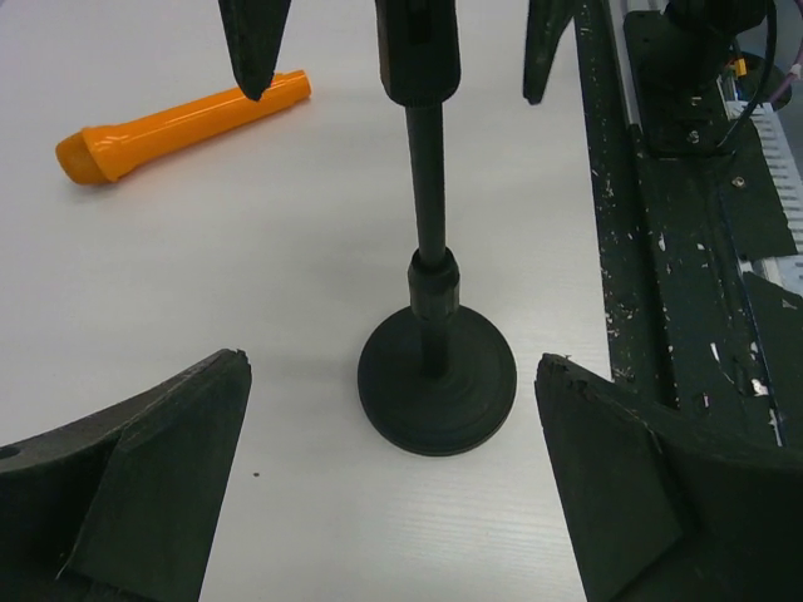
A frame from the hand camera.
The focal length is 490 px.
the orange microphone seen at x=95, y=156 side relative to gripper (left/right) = left
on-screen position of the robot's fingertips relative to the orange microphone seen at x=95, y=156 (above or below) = below
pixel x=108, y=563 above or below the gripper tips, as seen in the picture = below
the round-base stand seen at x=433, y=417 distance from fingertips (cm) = 18.2
